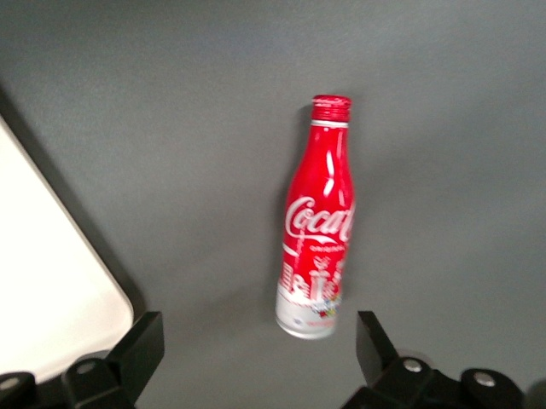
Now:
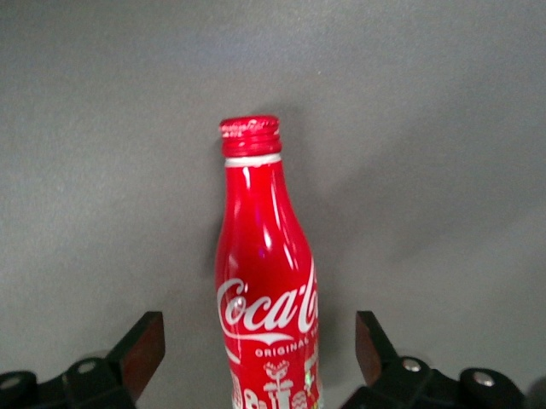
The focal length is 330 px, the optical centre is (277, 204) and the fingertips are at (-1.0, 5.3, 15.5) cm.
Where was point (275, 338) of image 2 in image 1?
[326, 240]
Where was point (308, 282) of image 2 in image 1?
[351, 209]
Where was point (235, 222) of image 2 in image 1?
[312, 161]
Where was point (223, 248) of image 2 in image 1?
[300, 177]
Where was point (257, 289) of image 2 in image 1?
[321, 205]
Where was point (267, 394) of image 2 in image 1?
[310, 278]
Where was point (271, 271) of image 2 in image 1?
[332, 195]
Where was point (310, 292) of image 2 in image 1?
[351, 217]
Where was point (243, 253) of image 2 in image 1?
[316, 181]
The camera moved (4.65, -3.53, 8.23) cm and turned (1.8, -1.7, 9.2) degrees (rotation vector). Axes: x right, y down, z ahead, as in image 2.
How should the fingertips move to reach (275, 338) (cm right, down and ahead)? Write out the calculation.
In image 1: (326, 240)
Lens distortion: small
Corrected for the turn = (326, 240) rotated by (-1.8, 1.7, -9.2) degrees = (342, 242)
Parallax in y = 242 - 338 = -96 px
Pixels from centre = 242 - 204 = 38 px
Depth = (focal length * move down - pixels from centre * move ahead) / parallax = (330 * (-3.53) - 38 * 8.23) / (-96) = (-1164.9 - 312.74) / (-96) = -1477.64 / (-96) = 15.4 cm
Right of the camera = (x - centre x) * depth / focal length = (275 - 277) * 15.4 / 330 = -0.1 cm
Down from the camera = (y - centre y) * depth / focal length = (338 - 204) * 15.4 / 330 = 6.3 cm
Offset = (right, down, depth) - fingertips = (-0.1, 6.3, 15.4) - (-1.0, 5.3, 15.5) = (0.9, 1.0, -0.1) cm
Between the fingers? yes
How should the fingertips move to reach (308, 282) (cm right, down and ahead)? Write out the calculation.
In image 1: (351, 209)
Lens distortion: small
Corrected for the turn = (351, 209) rotated by (-1.8, 1.7, -9.2) degrees = (362, 207)
Parallax in y = 207 - 282 = -75 px
Pixels from centre = 207 - 204 = 3 px
Depth = (focal length * move down - pixels from centre * move ahead) / parallax = (330 * (-3.53) - 3 * 8.23) / (-75) = (-1164.9 - 24.69) / (-75) = -1189.59 / (-75) = 15.9 cm
Right of the camera = (x - centre x) * depth / focal length = (308 - 277) * 15.9 / 330 = 1.5 cm
Down from the camera = (y - centre y) * depth / focal length = (282 - 204) * 15.9 / 330 = 3.8 cm
Offset = (right, down, depth) - fingertips = (1.5, 3.8, 15.9) - (-1.0, 5.3, 15.5) = (2.5, -1.5, 0.4) cm
Between the fingers? maybe
